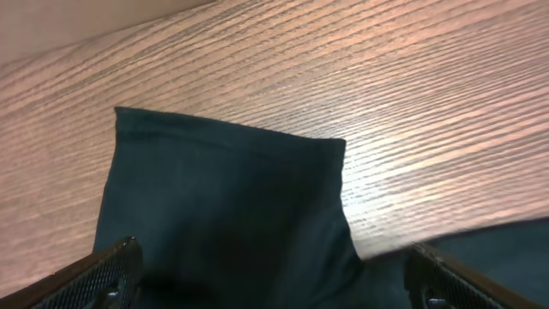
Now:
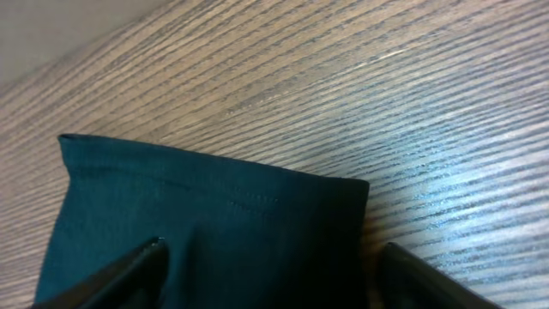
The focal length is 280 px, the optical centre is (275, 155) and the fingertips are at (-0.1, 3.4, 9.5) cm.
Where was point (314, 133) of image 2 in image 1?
[309, 113]
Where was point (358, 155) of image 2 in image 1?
[335, 127]
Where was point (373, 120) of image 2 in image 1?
[345, 106]
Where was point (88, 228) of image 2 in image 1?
[138, 180]
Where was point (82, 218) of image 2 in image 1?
[134, 172]
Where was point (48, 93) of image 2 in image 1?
[76, 71]
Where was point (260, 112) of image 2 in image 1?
[272, 98]
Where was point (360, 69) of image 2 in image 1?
[337, 75]
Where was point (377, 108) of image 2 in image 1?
[347, 99]
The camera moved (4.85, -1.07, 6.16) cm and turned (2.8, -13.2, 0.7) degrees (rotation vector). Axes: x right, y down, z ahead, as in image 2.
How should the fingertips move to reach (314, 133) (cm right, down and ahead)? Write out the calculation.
Same point in image 1: (309, 113)
Lens distortion: small
Corrected for the turn = (309, 113) rotated by (-2.8, 13.2, -0.7) degrees = (377, 124)
Disparity in x = 377 - 314 = 63 px
Pixels from centre = 377 - 275 = 102 px
Depth = (focal length · move right - pixels from centre · move ahead) / disparity = (280 · 4.85 - 102 · 6.16) / 63 = (1358 - 628.32) / 63 = 729.68 / 63 = 11.6 cm
Right of the camera = (x - centre x) · depth / focal length = (314 - 275) · 11.6 / 280 = 1.6 cm
Down from the camera = (y - centre y) · depth / focal length = (133 - 155) · 11.6 / 280 = -0.9 cm
Offset = (right, down, depth) - fingertips = (1.6, -0.9, 11.6) - (-0.1, 3.4, 9.5) = (1.7, -4.3, 2.1) cm
Between the fingers? no
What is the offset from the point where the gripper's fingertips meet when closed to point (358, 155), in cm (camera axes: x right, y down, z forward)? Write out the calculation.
Same point in image 1: (335, 127)
Lens distortion: small
Corrected for the turn = (335, 127) rotated by (-2.8, 13.2, -0.7) degrees = (407, 138)
Disparity in x = 407 - 358 = 49 px
Pixels from centre = 407 - 275 = 132 px
Depth = (focal length · move right - pixels from centre · move ahead) / disparity = (280 · 4.85 - 132 · 6.16) / 49 = (1358 - 813.12) / 49 = 544.88 / 49 = 11.1 cm
Right of the camera = (x - centre x) · depth / focal length = (358 - 275) · 11.1 / 280 = 3.3 cm
Down from the camera = (y - centre y) · depth / focal length = (155 - 155) · 11.1 / 280 = 0.0 cm
Offset = (right, down, depth) - fingertips = (3.3, 0.0, 11.1) - (-0.1, 3.4, 9.5) = (3.4, -3.4, 1.6) cm
Between the fingers? no
